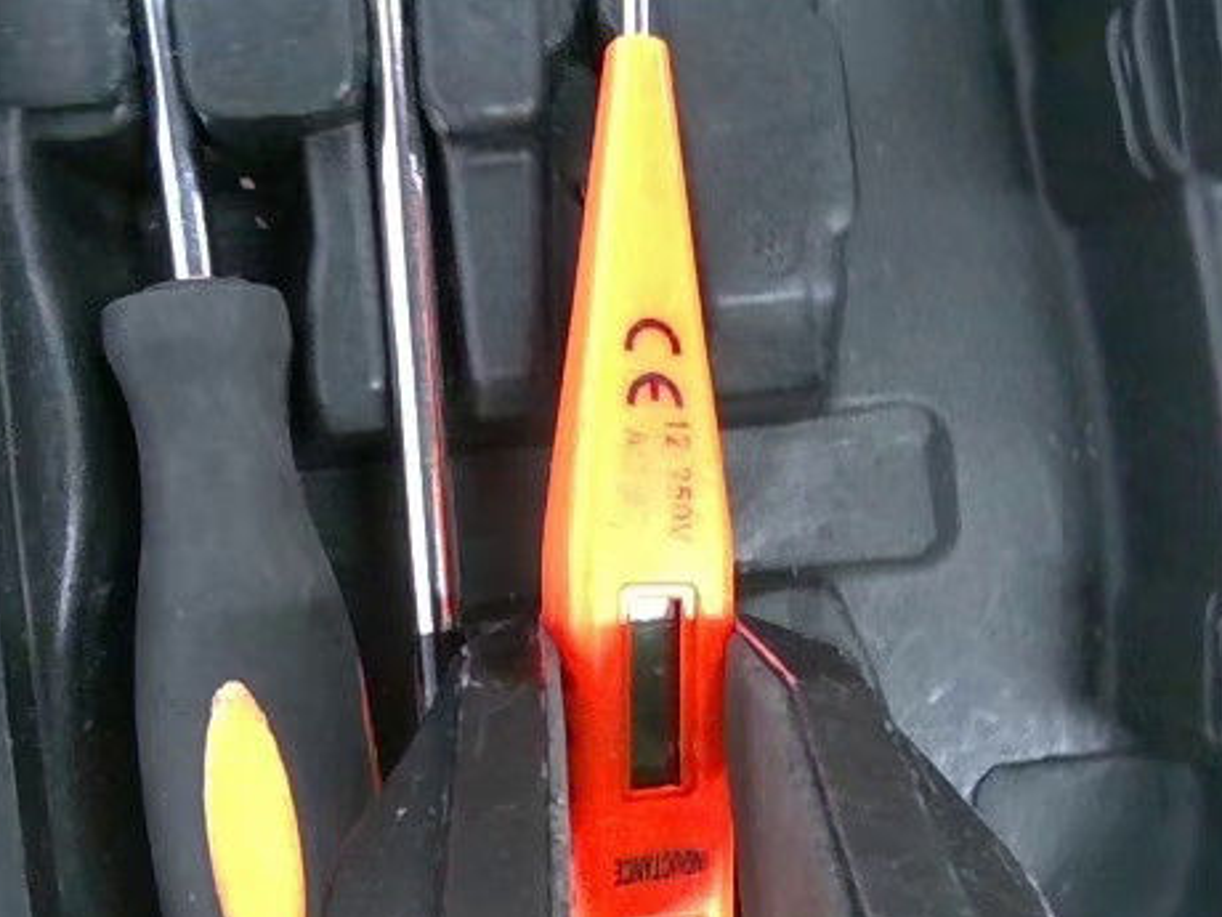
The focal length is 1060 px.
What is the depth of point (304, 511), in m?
0.106
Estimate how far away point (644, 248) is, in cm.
9.5
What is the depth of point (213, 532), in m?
0.102
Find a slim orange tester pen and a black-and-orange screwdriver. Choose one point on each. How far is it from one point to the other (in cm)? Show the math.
Slim orange tester pen: at (636, 623), depth ≈ 9.2 cm
Black-and-orange screwdriver: at (235, 753), depth ≈ 10.0 cm
Offset across the image ≈ 4.0 cm
Depth offset = 10.0 - 9.2 = 0.8 cm
Distance = √(offset across the image² + depth offset²) = √(4.0² + 0.8²) = 4.1 cm
